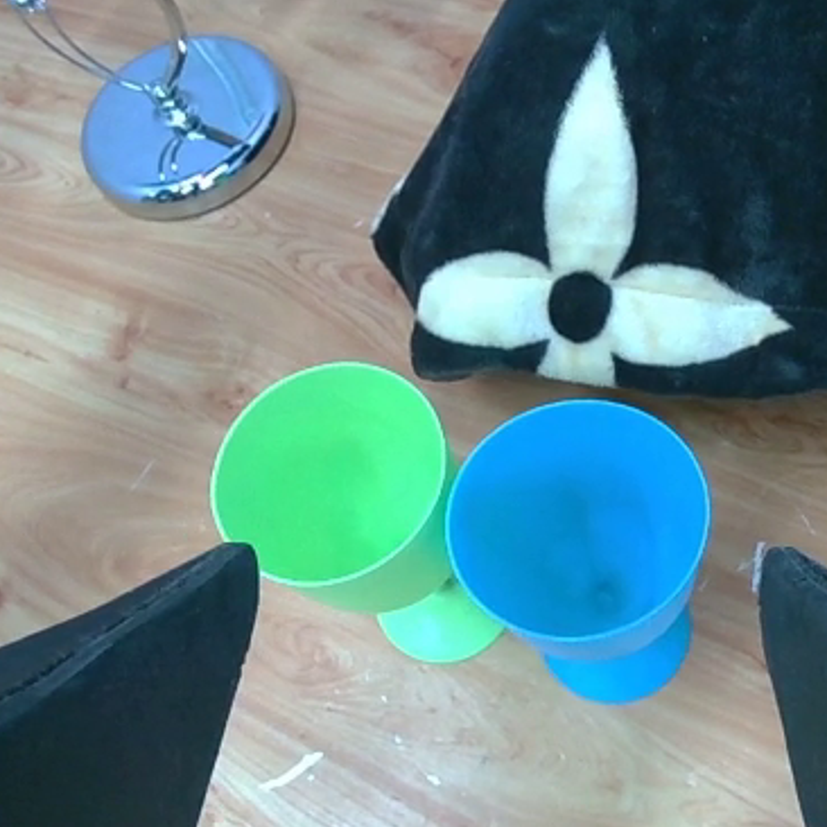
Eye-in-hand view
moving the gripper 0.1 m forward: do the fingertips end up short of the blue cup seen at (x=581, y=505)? yes
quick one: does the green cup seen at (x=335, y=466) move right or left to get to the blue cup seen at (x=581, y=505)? right
